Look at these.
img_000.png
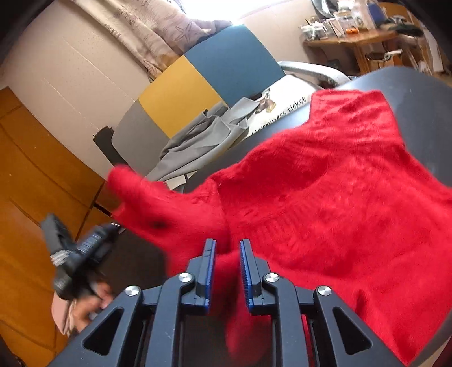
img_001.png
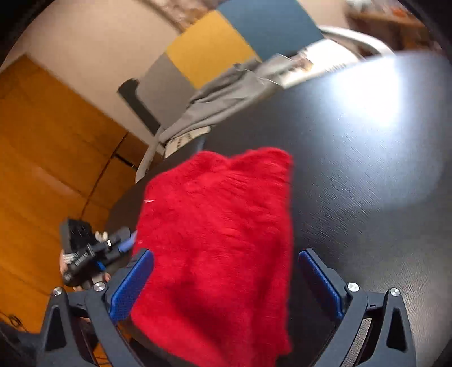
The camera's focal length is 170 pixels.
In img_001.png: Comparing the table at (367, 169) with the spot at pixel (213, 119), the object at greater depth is the spot at pixel (213, 119).
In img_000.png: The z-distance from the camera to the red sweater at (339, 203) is 19.1 cm.
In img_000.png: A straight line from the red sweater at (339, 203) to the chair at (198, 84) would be 89.7 cm long.
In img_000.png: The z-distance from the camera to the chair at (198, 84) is 77.9 cm.
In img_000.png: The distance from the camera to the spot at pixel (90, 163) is 125.4 cm.
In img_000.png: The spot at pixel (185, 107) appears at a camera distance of 84.7 cm.
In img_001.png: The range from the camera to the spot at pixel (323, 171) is 19.9 cm.
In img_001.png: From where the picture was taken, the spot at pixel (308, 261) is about 10.1 cm away.
